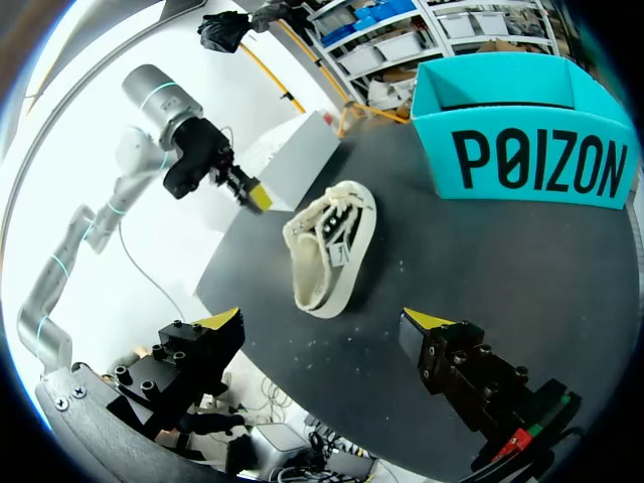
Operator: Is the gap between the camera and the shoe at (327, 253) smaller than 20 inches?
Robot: Yes
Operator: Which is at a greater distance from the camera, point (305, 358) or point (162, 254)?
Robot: Point (162, 254)
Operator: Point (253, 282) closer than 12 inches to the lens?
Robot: No
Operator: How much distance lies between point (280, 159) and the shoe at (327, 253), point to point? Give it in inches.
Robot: 12.8 inches
